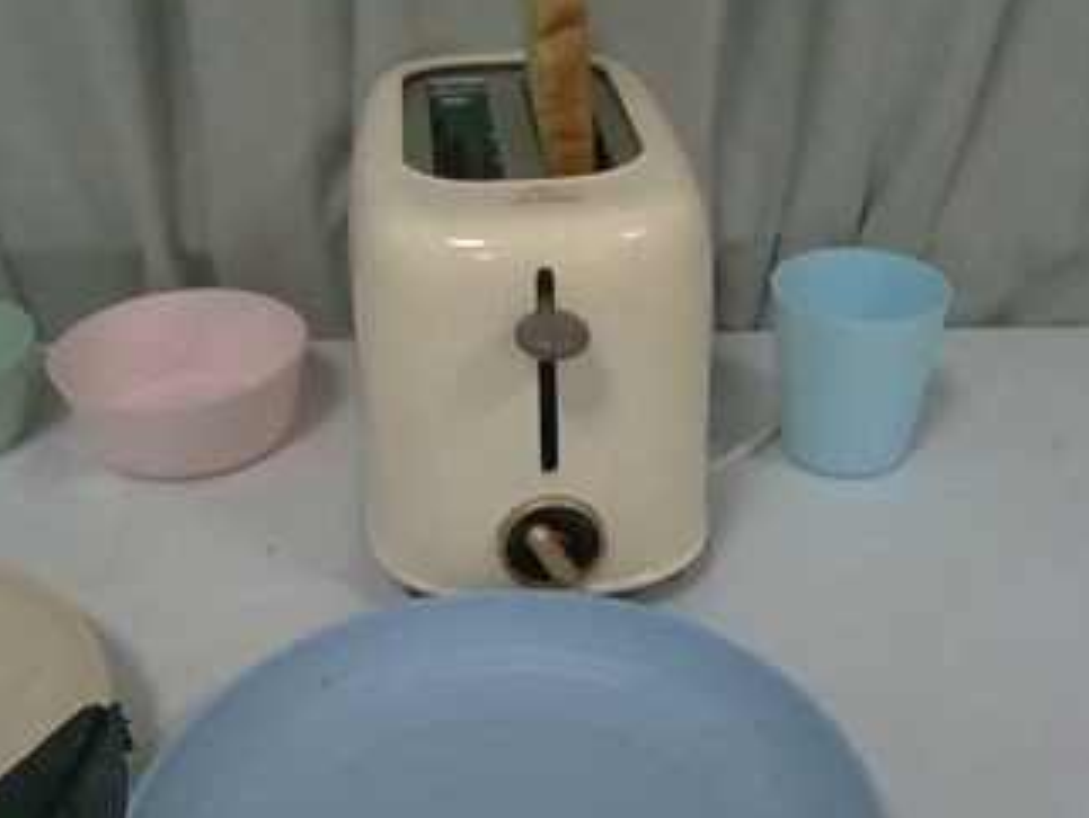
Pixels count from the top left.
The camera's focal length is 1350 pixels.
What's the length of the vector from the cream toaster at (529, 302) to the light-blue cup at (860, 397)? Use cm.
20.1 cm.

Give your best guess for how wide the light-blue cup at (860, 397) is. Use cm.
6.5 cm.

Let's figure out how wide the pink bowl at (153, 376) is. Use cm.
11.4 cm.

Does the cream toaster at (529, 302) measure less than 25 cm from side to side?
Yep.

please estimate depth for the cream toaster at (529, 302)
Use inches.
18.0 in.

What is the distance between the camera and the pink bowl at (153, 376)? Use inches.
26.8 in.

